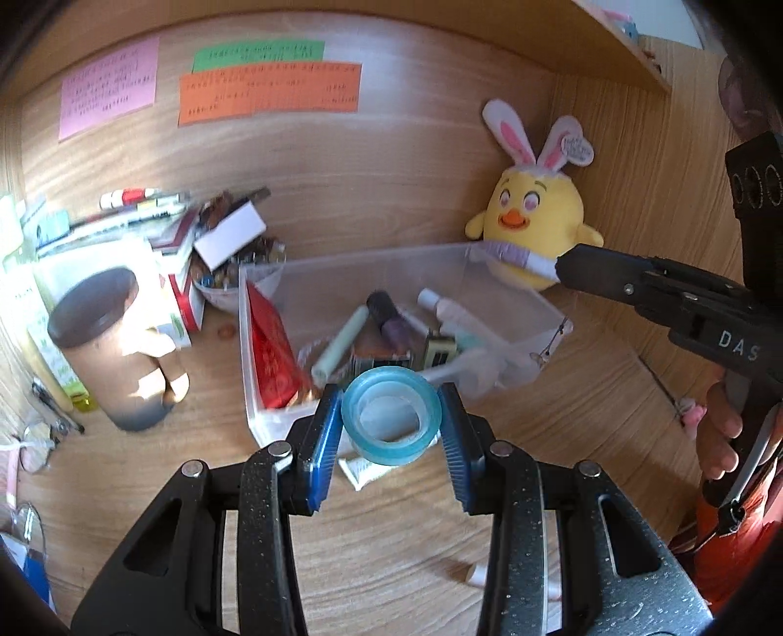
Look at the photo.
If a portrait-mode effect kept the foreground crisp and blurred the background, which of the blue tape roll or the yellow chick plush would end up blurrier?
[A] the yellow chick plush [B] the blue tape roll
A
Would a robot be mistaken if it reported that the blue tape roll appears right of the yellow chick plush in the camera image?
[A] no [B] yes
B
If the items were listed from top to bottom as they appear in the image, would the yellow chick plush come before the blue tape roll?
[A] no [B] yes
B
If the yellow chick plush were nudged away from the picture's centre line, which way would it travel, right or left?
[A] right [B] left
A
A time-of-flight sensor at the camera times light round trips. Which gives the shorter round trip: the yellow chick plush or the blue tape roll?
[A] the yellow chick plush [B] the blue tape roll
B
